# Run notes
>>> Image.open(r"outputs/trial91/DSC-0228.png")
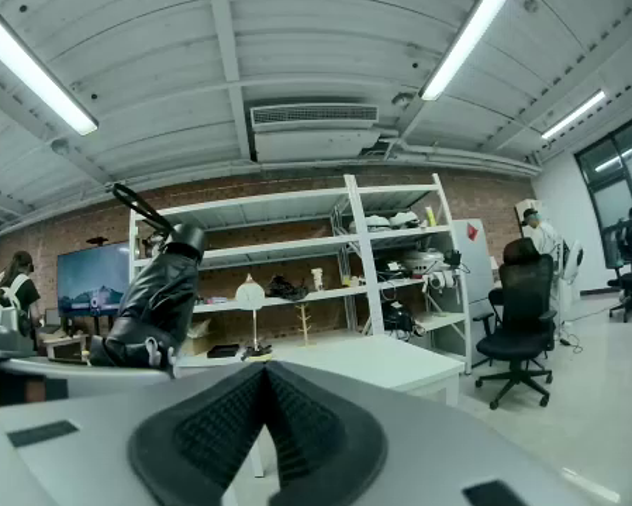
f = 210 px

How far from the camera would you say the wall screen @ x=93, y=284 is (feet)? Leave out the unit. 4.3
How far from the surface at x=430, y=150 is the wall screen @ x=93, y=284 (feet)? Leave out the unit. 13.1
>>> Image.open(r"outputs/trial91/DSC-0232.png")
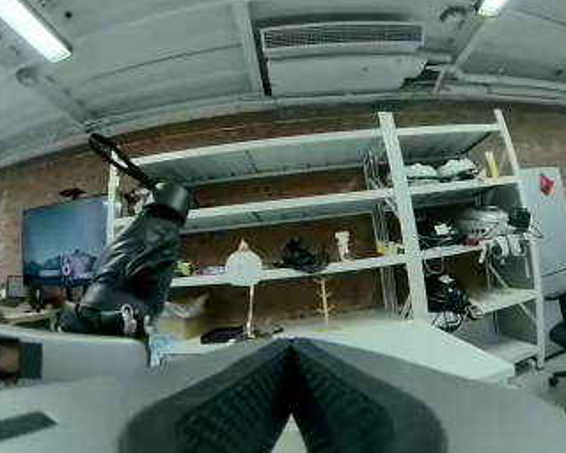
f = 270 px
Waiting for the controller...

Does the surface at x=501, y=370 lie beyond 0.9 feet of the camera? Yes
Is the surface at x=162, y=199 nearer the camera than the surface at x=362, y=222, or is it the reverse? surface at x=162, y=199
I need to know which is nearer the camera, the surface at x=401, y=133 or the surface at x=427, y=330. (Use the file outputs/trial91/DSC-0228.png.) surface at x=427, y=330
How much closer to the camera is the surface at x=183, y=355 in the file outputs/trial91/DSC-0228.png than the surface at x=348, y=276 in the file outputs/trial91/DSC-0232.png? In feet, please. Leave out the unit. 2.6
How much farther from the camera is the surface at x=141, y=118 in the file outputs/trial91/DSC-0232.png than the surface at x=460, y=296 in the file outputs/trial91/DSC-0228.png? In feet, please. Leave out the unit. 1.4
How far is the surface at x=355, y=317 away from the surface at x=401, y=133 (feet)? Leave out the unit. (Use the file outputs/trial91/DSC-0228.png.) 7.1
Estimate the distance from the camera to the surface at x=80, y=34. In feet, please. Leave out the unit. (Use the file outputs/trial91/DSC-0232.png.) 4.8
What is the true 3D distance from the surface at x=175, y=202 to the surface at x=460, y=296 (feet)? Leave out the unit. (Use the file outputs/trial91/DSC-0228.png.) 10.4
